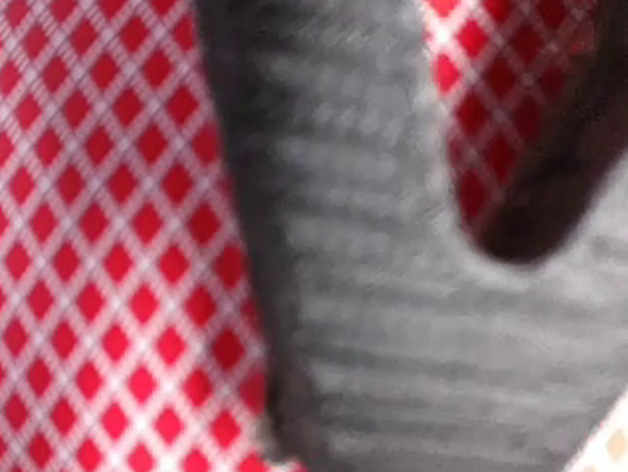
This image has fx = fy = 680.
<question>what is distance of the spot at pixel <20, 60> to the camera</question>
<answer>The depth is 48 mm.</answer>
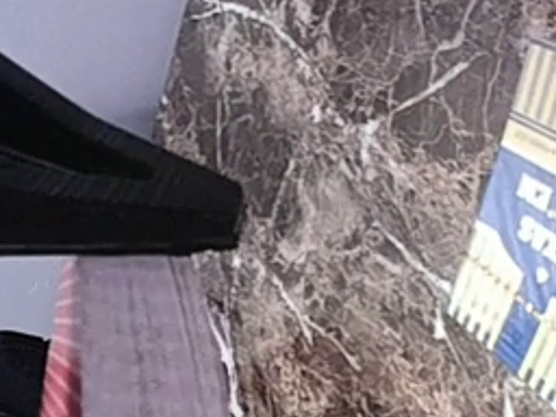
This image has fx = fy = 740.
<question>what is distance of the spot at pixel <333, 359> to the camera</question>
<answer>The depth is 326 mm.</answer>
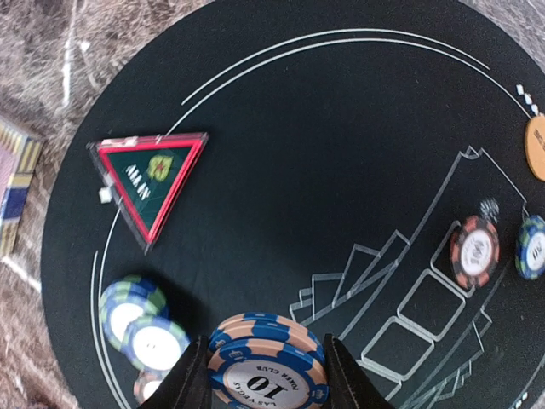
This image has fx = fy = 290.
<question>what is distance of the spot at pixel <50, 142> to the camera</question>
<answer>The depth is 149 mm.</answer>
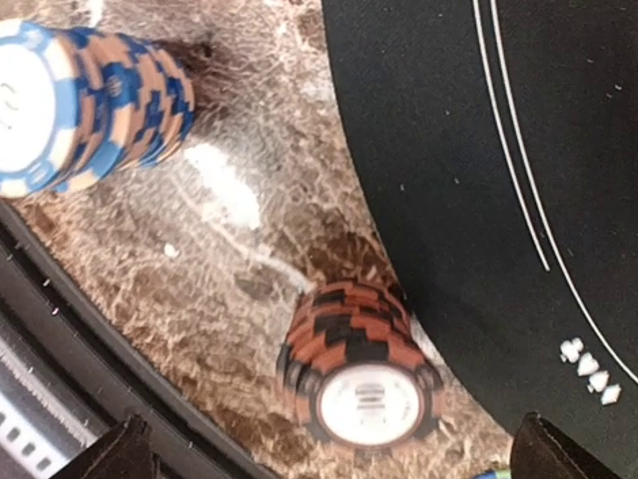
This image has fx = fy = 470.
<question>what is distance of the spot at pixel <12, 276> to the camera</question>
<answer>The depth is 163 mm.</answer>
